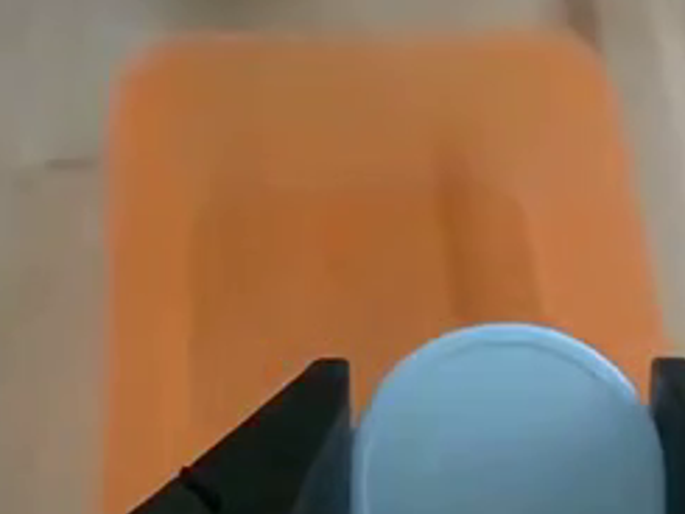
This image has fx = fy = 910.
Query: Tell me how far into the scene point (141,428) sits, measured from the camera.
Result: Its depth is about 264 mm.
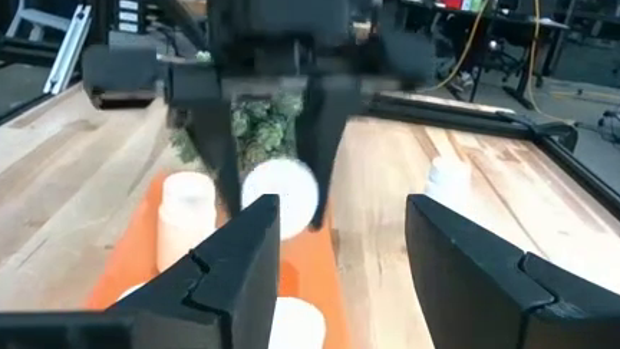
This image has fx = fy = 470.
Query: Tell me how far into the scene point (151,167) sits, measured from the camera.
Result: Its depth is about 497 mm.
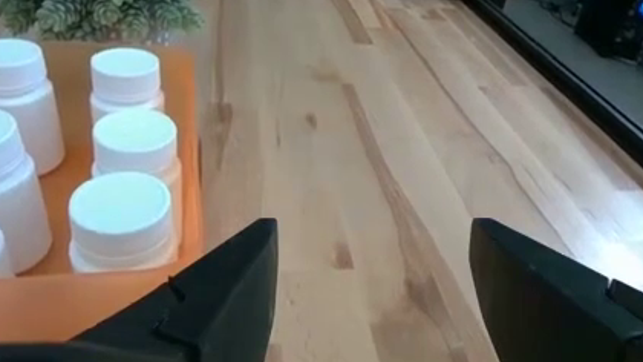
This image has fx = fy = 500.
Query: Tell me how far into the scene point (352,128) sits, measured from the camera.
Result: Its depth is about 396 mm.
